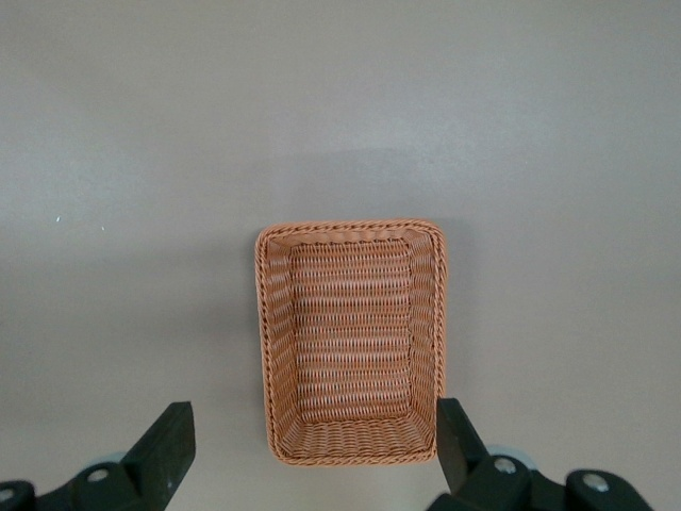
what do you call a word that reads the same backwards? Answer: a palindrome
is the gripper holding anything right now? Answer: Nothing is gripped between the jaws, though the right one overlaps the basket's edge in view.
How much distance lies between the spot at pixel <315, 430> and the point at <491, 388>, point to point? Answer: 0.269 metres.
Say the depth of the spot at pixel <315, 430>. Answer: 0.609 metres.
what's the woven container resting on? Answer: It's sitting on a plain, smooth grey surface.
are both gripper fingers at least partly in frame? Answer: Yes, both are.
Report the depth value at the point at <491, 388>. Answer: 0.611 metres.
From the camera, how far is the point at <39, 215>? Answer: 0.580 metres.
